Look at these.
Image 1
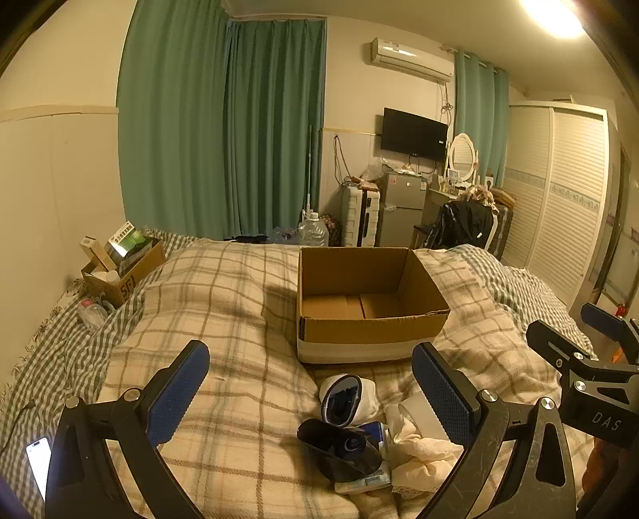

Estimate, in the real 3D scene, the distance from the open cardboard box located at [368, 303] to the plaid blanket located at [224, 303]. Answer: 27.6cm
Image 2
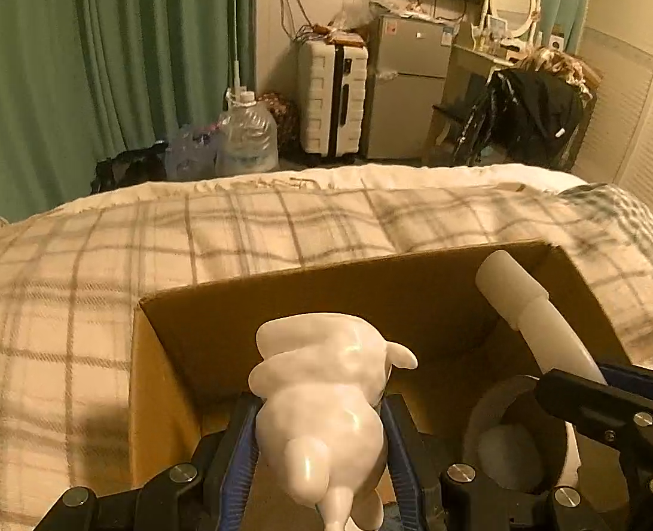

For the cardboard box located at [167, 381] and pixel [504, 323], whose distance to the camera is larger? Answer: Pixel [504, 323]
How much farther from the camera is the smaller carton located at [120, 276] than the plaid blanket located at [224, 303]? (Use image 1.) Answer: 7.5cm
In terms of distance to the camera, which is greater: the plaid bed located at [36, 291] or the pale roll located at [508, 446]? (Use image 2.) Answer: The plaid bed
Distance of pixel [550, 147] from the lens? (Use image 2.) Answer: 110.0cm
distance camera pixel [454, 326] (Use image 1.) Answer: 39.3cm
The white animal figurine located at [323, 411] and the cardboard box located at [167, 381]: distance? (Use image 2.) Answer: 9.5cm
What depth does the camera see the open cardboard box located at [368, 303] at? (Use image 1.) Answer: 48.2cm
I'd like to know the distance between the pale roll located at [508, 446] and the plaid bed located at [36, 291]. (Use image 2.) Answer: 31.6cm
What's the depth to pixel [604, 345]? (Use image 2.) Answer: 14.6cm
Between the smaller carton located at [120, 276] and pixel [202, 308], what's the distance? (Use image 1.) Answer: 28.5cm
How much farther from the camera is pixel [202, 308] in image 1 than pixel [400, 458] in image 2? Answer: 27.8cm
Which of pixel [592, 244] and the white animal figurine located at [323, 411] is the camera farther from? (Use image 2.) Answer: Pixel [592, 244]
